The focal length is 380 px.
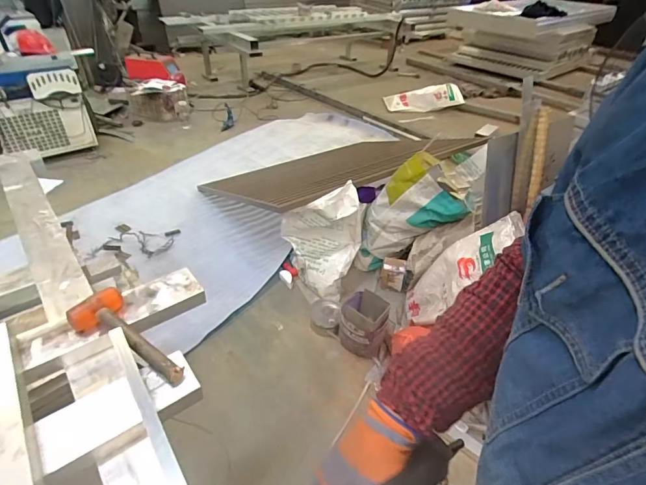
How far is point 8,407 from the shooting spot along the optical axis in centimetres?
58.4

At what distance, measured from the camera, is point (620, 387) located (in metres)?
0.20

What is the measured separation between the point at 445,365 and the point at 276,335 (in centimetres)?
139.9

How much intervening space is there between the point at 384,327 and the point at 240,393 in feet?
2.11

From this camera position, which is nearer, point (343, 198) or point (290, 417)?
point (290, 417)

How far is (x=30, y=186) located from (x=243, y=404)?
1060mm

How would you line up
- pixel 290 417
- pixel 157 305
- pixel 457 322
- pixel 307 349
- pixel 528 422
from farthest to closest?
1. pixel 307 349
2. pixel 290 417
3. pixel 157 305
4. pixel 457 322
5. pixel 528 422

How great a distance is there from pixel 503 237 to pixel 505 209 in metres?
0.41

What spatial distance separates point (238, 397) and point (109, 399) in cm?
91.2

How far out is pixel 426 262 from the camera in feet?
5.87

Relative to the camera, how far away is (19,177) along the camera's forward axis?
1255 millimetres

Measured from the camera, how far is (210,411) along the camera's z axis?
1.44m

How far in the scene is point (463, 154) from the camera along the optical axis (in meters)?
2.32

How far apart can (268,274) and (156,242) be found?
678 mm

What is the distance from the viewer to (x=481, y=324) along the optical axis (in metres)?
0.42

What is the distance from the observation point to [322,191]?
1797 millimetres

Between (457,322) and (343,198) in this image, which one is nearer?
(457,322)

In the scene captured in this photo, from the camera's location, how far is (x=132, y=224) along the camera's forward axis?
2.23 metres

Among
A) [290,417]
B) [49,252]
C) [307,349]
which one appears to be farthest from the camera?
[307,349]

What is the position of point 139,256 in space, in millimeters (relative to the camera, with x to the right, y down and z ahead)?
(-991, 75, 2050)

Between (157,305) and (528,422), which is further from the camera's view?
(157,305)

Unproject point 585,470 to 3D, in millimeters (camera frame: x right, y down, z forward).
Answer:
(157, 136, 227)

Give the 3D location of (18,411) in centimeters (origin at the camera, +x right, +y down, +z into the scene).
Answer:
(-46.7, 25.9, 58.2)
